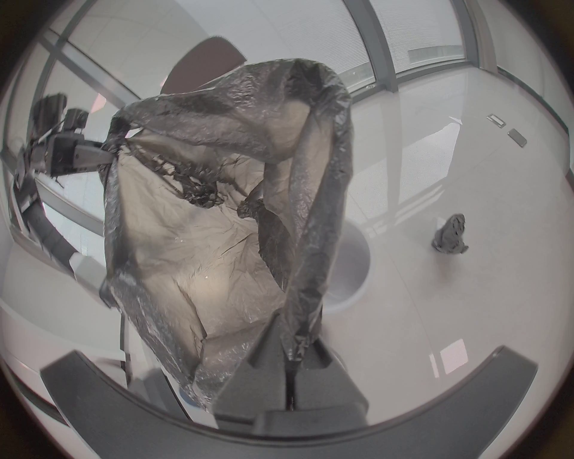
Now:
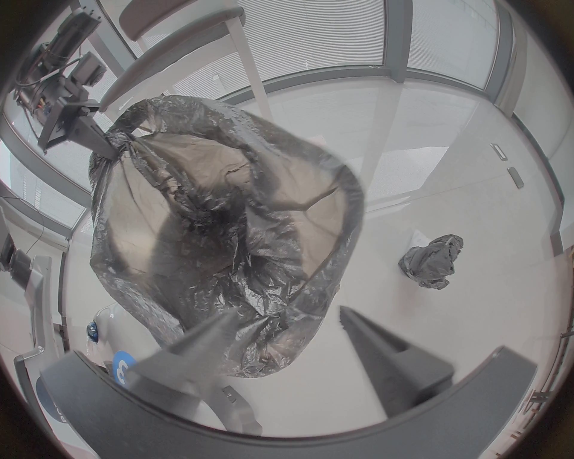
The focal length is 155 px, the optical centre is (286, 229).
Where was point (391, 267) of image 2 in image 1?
[427, 248]
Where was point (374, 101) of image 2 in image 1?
[382, 120]
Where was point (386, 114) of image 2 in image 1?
[395, 130]
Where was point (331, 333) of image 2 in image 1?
[396, 303]
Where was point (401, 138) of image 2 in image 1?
[412, 147]
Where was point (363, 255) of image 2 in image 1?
[405, 245]
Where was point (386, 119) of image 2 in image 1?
[396, 135]
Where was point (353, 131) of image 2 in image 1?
[374, 154]
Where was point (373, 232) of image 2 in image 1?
[408, 228]
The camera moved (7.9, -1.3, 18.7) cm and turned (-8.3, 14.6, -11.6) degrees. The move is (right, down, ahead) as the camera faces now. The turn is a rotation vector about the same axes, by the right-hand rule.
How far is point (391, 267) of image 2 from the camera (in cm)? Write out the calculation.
In image 1: (427, 248)
Lens distortion: too large to triangulate
Estimated depth ≈ 31.7 cm
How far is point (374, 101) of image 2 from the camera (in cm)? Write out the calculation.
In image 1: (382, 120)
Lens distortion: too large to triangulate
Estimated depth ≈ 54.5 cm
